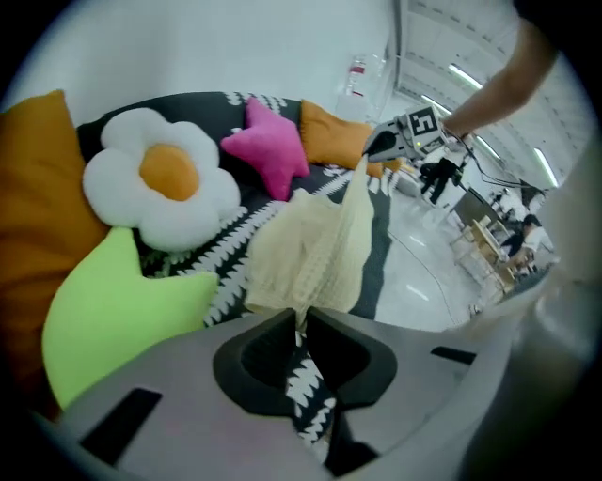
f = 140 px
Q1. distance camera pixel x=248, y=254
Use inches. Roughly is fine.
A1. around 11 inches

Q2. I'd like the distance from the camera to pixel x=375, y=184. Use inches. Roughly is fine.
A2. around 28 inches

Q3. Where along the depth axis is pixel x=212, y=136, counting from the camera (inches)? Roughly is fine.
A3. around 12 inches

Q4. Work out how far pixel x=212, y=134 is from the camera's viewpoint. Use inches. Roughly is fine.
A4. around 12 inches

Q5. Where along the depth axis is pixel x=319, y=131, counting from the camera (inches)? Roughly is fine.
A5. around 24 inches

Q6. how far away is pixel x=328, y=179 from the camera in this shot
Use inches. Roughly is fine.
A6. around 22 inches

